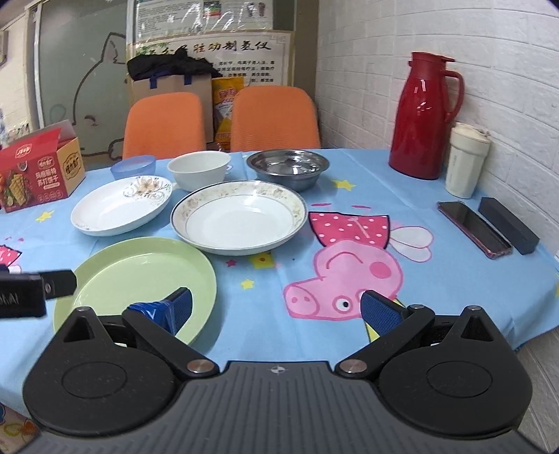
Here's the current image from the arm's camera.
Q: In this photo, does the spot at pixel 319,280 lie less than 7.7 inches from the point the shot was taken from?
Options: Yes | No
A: No
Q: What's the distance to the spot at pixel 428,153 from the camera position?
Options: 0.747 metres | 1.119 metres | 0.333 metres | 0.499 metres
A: 0.499 metres
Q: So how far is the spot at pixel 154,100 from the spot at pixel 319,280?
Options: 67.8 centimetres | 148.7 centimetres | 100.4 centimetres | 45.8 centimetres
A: 100.4 centimetres
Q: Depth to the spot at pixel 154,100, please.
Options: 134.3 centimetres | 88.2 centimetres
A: 88.2 centimetres
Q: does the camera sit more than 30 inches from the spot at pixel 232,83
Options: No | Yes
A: Yes
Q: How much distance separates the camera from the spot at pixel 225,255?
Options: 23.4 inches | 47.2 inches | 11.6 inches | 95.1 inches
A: 11.6 inches
